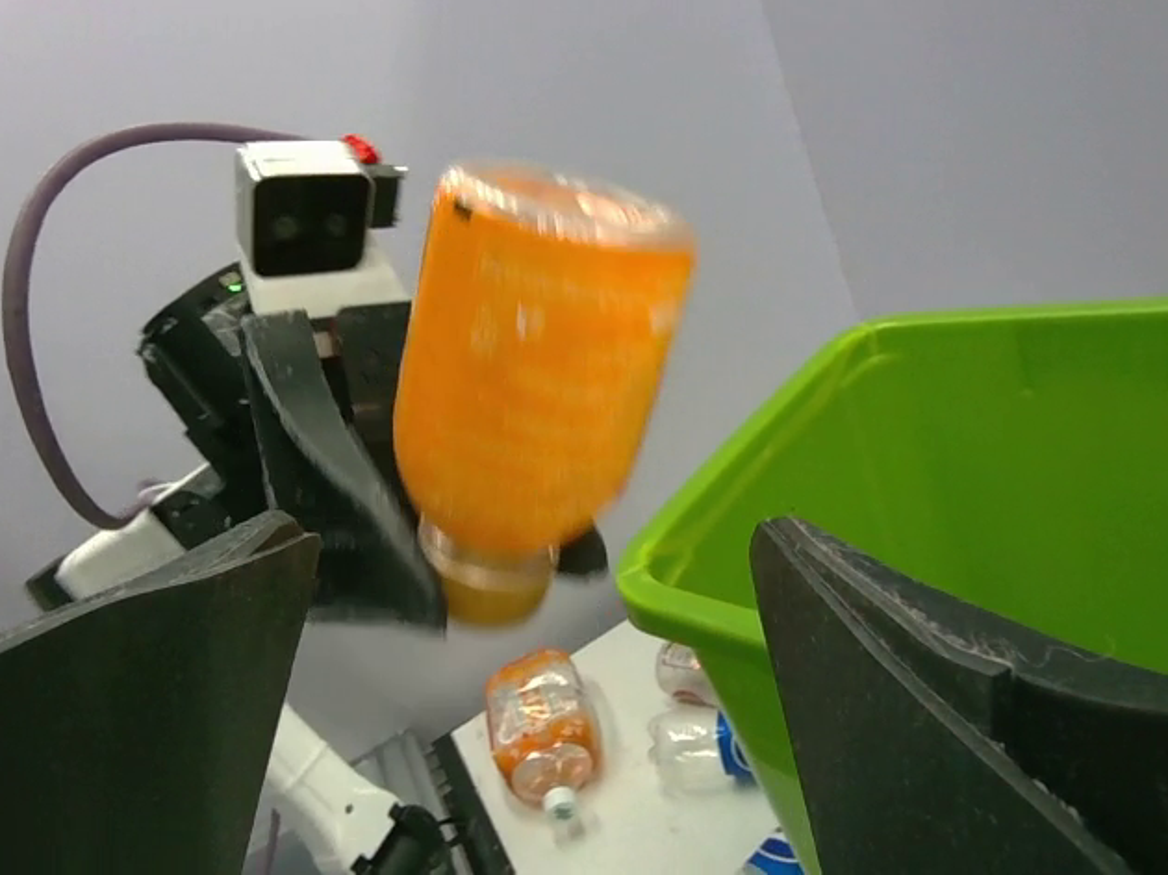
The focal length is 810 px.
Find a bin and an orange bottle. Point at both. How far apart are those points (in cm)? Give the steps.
Bin: pixel (1074, 456), depth ≈ 48.5 cm
Orange bottle: pixel (544, 735), depth ≈ 77.2 cm
Difference in the image plane ≈ 42.6 cm
Depth difference = 77.2 - 48.5 = 28.7 cm
Distance = √(difference in the image plane² + depth difference²) = √(42.6² + 28.7²) = 51.4 cm
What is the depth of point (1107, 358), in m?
0.45
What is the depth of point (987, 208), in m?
0.79
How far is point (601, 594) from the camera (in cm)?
101.2
